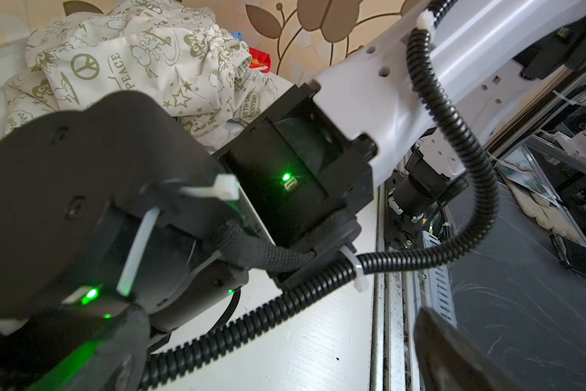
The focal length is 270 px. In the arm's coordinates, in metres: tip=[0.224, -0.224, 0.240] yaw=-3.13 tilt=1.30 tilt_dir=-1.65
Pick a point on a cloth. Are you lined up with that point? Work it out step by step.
Cloth: at (157, 47)
Spot straight below the gripper: (262, 344)
Gap right in the picture ~ -0.146 m
Gap up in the picture ~ 0.347 m
Picture right, in the arm's axes = (cos(yaw), sin(yaw)) = (cos(-3.13), sin(-3.13)) = (-1.000, -0.012)
Picture up, in the arm's axes = (-sin(yaw), cos(yaw)) = (0.012, -1.000)
Move = gap right * picture right + gap up * picture up = -0.146 * (-1.000, -0.012) + 0.347 * (0.012, -1.000) = (0.150, -0.345) m
Goal = tip + move = (0.224, -0.224) + (0.150, -0.345) = (0.374, -0.569) m
Distance to move = sqrt(0.150**2 + (-0.345)**2) = 0.376 m
Lined up (within 0.02 m)? 0.376 >= 0.02, so no
